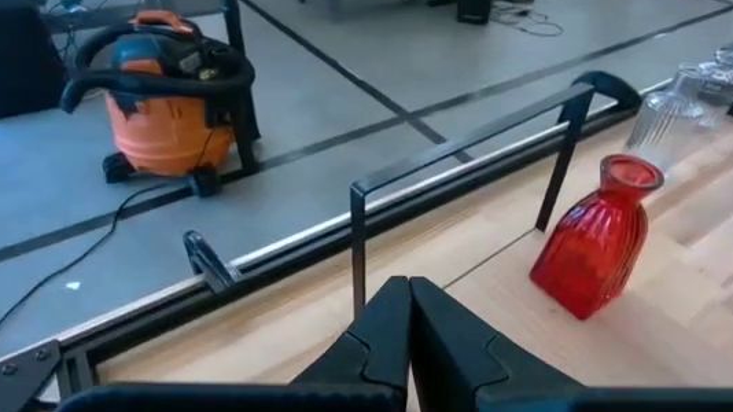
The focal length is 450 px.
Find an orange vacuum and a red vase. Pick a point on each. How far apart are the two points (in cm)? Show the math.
Orange vacuum: pixel (179, 78), depth: about 155.1 cm
Red vase: pixel (581, 271), depth: about 31.2 cm
Gap in the image plane: about 97.9 cm
Depth gap = 155.1 - 31.2 = 123.9 cm
Distance = sqrt(gap in the image plane^2 + depth gap^2) = sqrt(97.9^2 + 123.9^2) = 157.9 cm
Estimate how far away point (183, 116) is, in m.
1.631
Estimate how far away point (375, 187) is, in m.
0.216
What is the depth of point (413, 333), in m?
0.085
